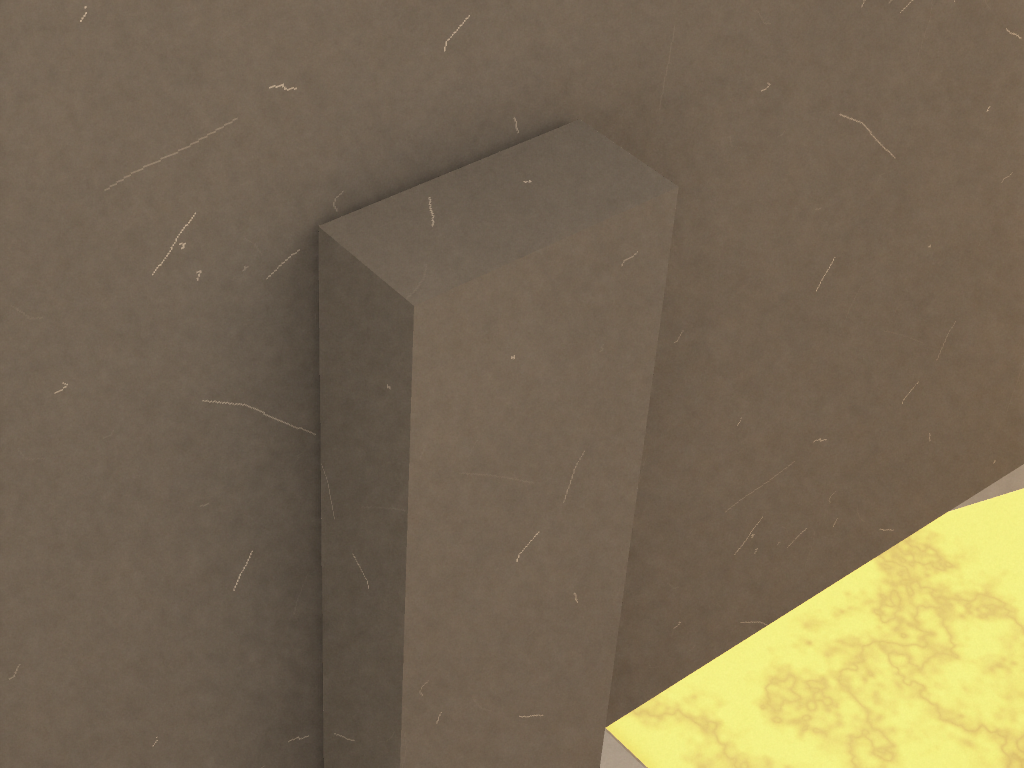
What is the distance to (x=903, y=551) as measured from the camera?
656 millimetres

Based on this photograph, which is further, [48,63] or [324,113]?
[324,113]

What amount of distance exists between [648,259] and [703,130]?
0.05 metres

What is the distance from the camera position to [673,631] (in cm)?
46.5

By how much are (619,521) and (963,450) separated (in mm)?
183

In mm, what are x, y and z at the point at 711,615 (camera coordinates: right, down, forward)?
(49, 57, 474)

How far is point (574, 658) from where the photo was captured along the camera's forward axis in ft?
1.26

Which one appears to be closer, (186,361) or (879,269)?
(186,361)

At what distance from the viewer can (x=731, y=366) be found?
0.42 metres

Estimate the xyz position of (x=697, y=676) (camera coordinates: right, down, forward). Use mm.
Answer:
(58, 92, 608)

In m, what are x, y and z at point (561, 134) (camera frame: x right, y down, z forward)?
(0.008, -0.043, 0.330)

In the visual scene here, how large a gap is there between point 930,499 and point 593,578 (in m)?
0.18

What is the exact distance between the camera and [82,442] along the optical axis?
0.30 metres

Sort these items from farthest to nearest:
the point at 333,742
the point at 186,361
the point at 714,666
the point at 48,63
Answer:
the point at 714,666 > the point at 333,742 > the point at 186,361 > the point at 48,63

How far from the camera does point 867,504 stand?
0.50m

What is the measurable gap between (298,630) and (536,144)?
10.5 centimetres

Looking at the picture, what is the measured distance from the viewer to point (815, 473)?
0.47m

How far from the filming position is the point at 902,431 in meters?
0.49

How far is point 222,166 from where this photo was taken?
0.942 feet

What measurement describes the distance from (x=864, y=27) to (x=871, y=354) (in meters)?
0.10

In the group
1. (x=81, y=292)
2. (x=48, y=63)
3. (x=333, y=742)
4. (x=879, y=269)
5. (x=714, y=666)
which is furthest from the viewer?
(x=714, y=666)

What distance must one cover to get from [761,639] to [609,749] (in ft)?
0.25

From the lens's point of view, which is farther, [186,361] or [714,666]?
[714,666]
